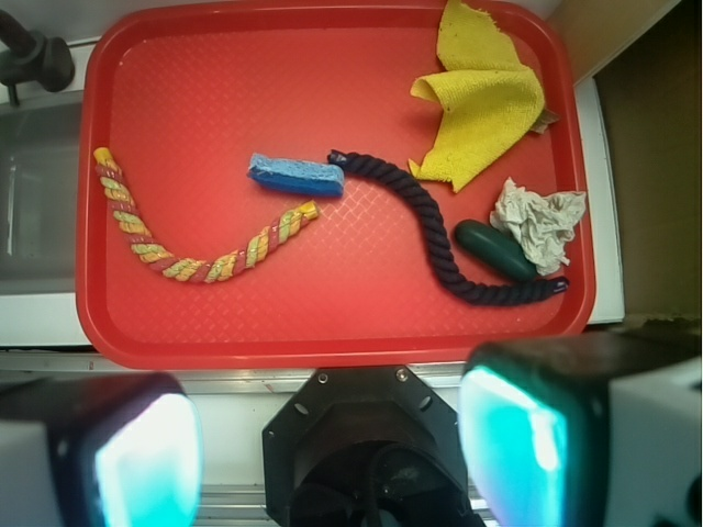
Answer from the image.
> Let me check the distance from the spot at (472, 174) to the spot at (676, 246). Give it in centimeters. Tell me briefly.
roughly 16.0 cm
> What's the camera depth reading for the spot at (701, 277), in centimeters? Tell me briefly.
The camera is 22.6 cm from the spot at (701, 277).
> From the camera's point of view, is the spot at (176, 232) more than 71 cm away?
no
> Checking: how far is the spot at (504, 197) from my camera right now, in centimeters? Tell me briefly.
27.7 cm, roughly.
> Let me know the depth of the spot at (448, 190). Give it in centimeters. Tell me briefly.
29.1 cm from the camera.
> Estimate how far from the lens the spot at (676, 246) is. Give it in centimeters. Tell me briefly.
The spot at (676, 246) sits about 24.5 cm away.
